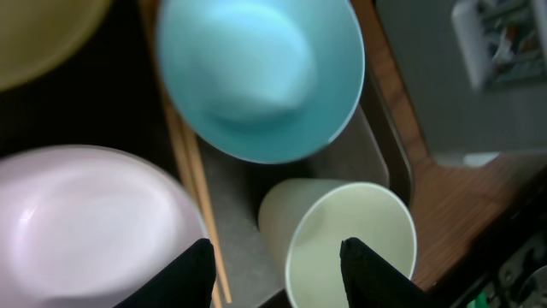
The lateral and vertical move bringing the gripper in line with the blue bowl located at [262, 56] is one centimetre to the left and five centimetres up.
The axial distance from the jaws to the blue bowl located at [262, 56] is thirteen centimetres.
